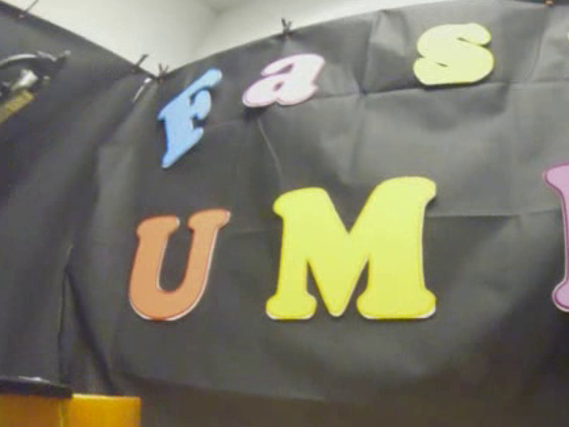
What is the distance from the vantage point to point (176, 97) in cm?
151.8

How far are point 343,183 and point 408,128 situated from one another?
8.31 inches

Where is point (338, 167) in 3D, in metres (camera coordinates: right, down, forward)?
(0.121, -0.122, 0.989)

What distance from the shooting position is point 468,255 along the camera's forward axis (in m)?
0.728

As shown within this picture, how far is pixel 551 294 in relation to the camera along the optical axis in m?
0.603

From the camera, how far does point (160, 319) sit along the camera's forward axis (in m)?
1.066

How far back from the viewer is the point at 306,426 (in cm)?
74.7

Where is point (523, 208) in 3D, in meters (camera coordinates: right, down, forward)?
(0.444, -0.027, 0.706)

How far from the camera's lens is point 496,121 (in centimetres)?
83.9

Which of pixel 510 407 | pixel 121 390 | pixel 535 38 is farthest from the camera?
pixel 121 390

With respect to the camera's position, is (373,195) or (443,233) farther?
(373,195)

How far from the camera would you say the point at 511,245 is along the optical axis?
68.6cm

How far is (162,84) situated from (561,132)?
4.894 ft

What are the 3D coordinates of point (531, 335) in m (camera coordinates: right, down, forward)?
(0.419, 0.232, 0.598)

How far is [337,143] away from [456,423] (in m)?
0.763

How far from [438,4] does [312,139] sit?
0.614m

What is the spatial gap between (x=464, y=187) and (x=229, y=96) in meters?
0.856

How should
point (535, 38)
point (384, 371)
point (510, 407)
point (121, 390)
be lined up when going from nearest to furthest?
point (510, 407)
point (384, 371)
point (535, 38)
point (121, 390)

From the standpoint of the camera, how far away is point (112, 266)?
129.0 centimetres

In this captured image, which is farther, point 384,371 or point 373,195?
point 373,195

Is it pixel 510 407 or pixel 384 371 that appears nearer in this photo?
pixel 510 407

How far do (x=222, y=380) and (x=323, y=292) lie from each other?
0.329 meters

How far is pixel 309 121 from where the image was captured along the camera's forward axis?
1.091 meters
